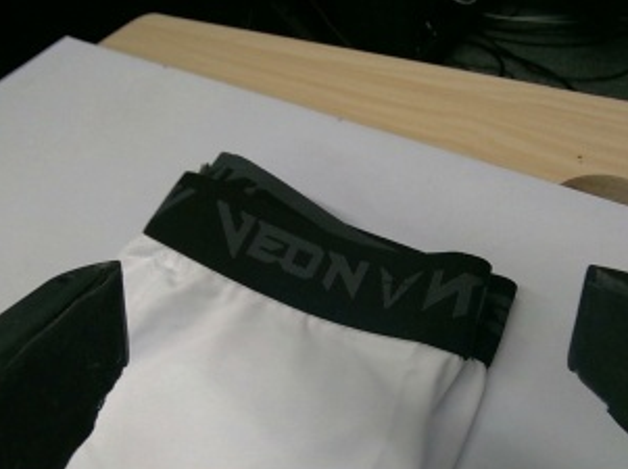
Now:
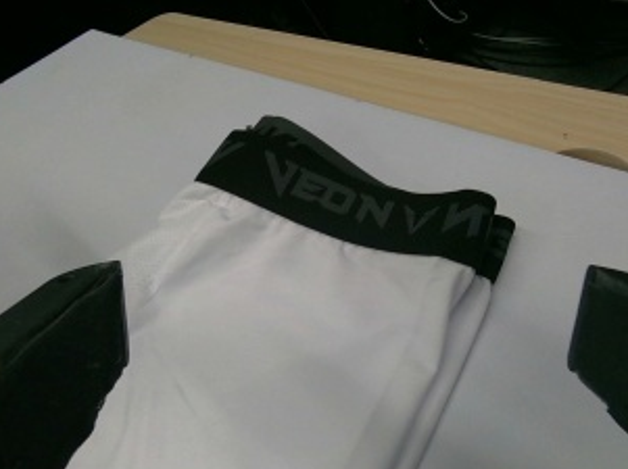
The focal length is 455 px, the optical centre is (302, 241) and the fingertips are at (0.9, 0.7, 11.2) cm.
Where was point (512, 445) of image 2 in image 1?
out of view
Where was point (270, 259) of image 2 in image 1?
[223, 334]
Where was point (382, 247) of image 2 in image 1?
[353, 324]
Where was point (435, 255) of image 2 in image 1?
[414, 339]
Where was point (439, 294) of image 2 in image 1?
[418, 392]
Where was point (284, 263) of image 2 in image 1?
[239, 340]
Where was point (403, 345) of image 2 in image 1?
[375, 453]
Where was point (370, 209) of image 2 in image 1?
[339, 273]
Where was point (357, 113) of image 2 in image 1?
[339, 135]
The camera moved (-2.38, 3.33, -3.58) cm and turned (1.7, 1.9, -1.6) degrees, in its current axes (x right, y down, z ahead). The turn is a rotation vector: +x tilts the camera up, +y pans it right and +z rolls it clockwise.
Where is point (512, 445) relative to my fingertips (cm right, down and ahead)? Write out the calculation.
In image 1: out of view, so can't triangulate
Estimated depth ≈ 15.5 cm
Right of the camera = (x − centre x) × depth / focal length = (512 − 302) × 15.5 / 455 = 7.2 cm
Down from the camera = (y − centre y) × depth / focal length = (445 − 241) × 15.5 / 455 = 6.9 cm
Offset = (right, down, depth) − fingertips = (7.2, 6.9, 15.5) − (0.9, 0.7, 11.2) = (6.3, 6.2, 4.3) cm
Between the fingers? no
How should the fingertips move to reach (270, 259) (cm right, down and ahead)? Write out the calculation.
In image 1: (223, 334)
Lens distortion: small
Without the rotation = (223, 334) rotated by (-1.7, -1.9, 1.6) degrees = (204, 346)
Disparity in y = 346 − 259 = 87 px
Pixels from centre = 346 − 241 = 105 px
Depth = (focal length × move down − pixels from centre × move ahead) / disparity = (455 × 3.33 − 105 × (-3.58)) / 87 = (1515.15 − (-375.9)) / 87 = 1891.05 / 87 = 21.7 cm
Right of the camera = (x − centre x) × depth / focal length = (270 − 302) × 21.7 / 455 = -1.5 cm
Down from the camera = (y − centre y) × depth / focal length = (259 − 241) × 21.7 / 455 = 0.9 cm
Offset = (right, down, depth) − fingertips = (-1.5, 0.9, 21.7) − (0.9, 0.7, 11.2) = (-2.4, 0.2, 10.5) cm
Between the fingers? no
